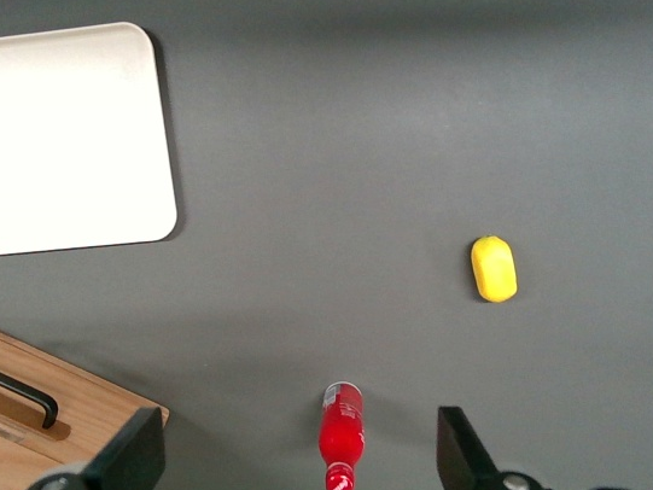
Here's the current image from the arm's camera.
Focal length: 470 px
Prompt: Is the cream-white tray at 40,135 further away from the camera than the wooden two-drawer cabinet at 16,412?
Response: yes

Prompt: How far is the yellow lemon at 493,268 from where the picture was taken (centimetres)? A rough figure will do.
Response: 55 cm

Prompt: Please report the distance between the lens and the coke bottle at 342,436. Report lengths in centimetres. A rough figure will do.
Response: 50 cm

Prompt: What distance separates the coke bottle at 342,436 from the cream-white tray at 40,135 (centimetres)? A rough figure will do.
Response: 52 cm

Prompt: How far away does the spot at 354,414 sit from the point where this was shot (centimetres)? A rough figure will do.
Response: 55 cm

